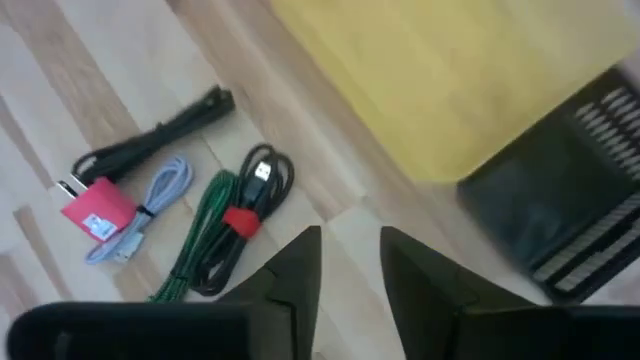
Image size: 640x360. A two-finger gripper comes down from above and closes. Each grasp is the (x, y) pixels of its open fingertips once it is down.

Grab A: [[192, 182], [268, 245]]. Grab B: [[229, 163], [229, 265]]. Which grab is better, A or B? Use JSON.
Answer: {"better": "A", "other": "finger_hits_object"}

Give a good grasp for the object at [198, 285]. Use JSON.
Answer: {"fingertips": [[187, 200], [260, 251]]}

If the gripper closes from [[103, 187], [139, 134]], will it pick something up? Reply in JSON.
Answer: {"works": false, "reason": "finger_hits_object"}

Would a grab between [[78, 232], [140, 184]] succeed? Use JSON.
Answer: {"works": true}

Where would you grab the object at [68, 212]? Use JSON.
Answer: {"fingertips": [[119, 135], [149, 176]]}

